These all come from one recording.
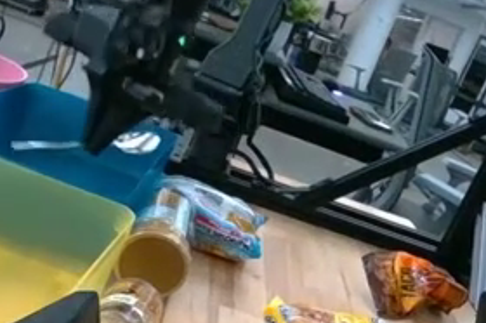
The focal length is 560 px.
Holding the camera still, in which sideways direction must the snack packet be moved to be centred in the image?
left
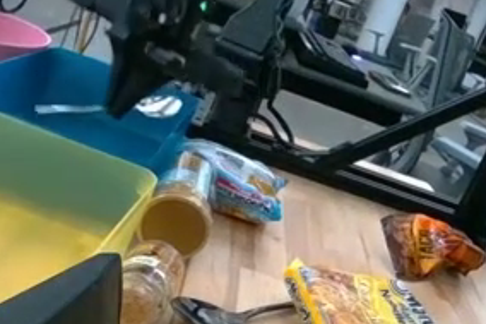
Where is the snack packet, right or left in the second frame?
right
